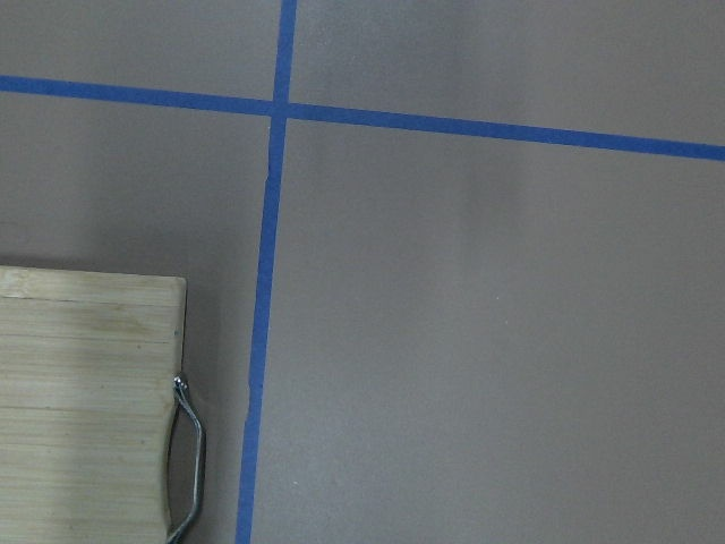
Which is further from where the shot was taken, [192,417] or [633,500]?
[633,500]

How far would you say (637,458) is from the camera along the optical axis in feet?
1.190

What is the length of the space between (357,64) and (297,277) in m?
0.148

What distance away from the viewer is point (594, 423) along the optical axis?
1.183 feet

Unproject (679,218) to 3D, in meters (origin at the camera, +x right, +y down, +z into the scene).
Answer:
(0.219, -0.036, 0.363)

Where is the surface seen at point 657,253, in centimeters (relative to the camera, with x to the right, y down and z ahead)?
(20.3, -1.2, 36.2)

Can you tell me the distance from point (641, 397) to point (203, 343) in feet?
0.989

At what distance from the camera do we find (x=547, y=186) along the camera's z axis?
0.358 meters

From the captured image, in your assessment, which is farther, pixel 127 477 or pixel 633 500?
pixel 633 500

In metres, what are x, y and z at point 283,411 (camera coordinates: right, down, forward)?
(-0.053, 0.094, 0.348)

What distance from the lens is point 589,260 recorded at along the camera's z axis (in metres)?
0.360

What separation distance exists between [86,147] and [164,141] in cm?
5.0

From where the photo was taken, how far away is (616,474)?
0.362 meters

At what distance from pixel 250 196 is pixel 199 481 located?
190 millimetres

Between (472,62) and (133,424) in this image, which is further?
(472,62)

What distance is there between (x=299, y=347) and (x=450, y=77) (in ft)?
0.681

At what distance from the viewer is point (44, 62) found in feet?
1.109

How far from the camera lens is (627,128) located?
361mm

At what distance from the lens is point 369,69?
35.0 centimetres

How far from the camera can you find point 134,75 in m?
0.341

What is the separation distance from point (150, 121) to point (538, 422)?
1.078 feet
